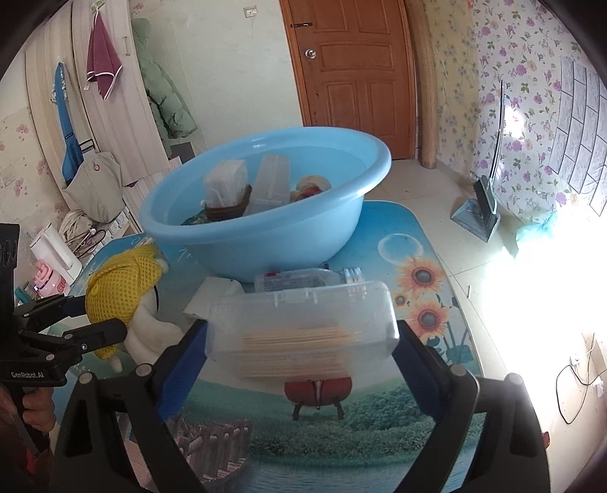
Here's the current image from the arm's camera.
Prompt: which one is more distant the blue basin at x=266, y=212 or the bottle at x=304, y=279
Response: bottle

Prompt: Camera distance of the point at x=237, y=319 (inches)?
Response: 3.9

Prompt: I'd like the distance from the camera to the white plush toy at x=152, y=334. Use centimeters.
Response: 13.3

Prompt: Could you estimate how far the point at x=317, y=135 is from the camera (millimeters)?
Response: 284

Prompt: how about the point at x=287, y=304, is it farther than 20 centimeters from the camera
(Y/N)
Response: N

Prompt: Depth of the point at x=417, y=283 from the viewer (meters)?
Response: 0.189

